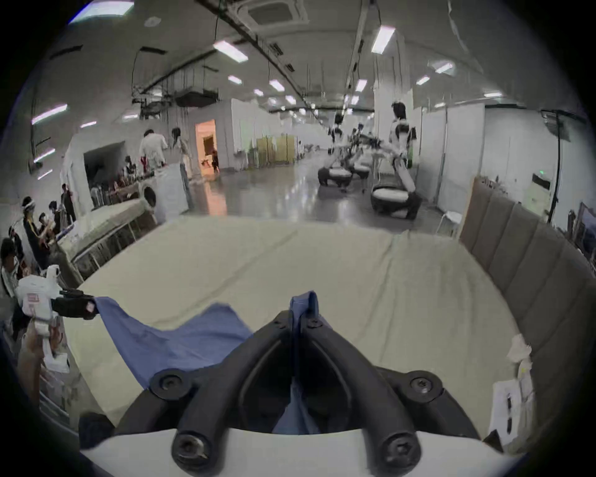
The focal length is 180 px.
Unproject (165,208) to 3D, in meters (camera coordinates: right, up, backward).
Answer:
(-2.056, 0.474, -2.201)

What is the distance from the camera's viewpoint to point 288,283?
1.880 feet

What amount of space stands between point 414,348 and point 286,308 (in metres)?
0.371

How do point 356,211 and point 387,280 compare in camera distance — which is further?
point 356,211

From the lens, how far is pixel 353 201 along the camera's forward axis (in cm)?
283.4

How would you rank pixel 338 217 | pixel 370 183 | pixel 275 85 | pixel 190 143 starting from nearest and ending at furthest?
pixel 338 217 < pixel 370 183 < pixel 275 85 < pixel 190 143

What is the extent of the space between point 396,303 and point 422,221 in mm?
2150

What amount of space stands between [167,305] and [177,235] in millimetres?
585

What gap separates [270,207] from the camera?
273.8 cm

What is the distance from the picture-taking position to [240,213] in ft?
8.480

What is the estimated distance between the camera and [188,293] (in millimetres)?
514

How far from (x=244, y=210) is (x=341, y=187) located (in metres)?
1.969

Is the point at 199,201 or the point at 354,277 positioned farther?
the point at 199,201

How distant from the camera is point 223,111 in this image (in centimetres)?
536.5

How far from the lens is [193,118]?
556.5cm

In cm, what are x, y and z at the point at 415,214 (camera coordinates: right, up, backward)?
(158.7, 33.0, -203.6)

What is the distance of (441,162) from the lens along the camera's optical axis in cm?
219.3

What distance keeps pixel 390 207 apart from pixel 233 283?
7.149ft

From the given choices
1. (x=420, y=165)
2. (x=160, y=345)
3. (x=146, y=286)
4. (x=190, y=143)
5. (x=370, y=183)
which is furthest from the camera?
(x=190, y=143)

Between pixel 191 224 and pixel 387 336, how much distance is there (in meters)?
1.195

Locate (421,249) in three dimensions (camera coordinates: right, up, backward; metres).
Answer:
(0.592, -0.052, -0.715)

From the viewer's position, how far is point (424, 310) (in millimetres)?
423
